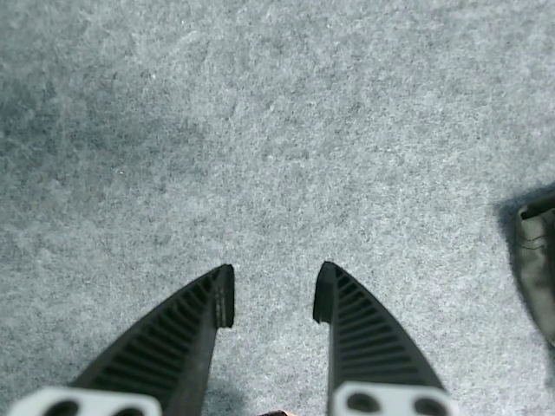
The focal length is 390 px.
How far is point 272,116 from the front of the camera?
203 millimetres

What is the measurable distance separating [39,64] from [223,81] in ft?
0.296

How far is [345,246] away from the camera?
0.711 feet

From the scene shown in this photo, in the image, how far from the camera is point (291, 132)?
0.671ft

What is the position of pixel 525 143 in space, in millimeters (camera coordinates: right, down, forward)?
(132, -31, 205)

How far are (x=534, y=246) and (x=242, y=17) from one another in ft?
0.631

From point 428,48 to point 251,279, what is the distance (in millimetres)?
151

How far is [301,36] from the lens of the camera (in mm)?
196

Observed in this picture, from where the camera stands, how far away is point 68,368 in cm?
22.8

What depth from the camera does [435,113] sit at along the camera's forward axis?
203 millimetres

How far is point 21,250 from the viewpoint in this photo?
0.214 meters

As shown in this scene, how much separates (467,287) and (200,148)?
16.5 centimetres

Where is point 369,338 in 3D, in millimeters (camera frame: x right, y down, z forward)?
(23, 32, 93)

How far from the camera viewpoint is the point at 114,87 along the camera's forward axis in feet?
0.654

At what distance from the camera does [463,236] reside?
21.5cm

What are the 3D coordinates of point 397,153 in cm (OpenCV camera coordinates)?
(6.6, -2.6, 20.7)

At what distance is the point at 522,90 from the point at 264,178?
0.138 metres

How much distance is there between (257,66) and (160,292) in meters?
0.132
